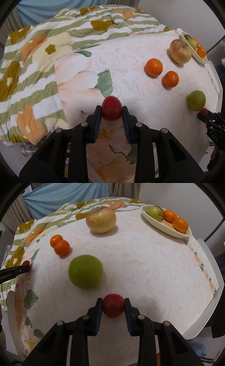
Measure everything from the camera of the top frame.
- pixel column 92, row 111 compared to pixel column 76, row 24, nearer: Pixel column 92, row 111
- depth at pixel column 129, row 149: 11.4 centimetres
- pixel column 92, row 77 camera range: 15.6 centimetres
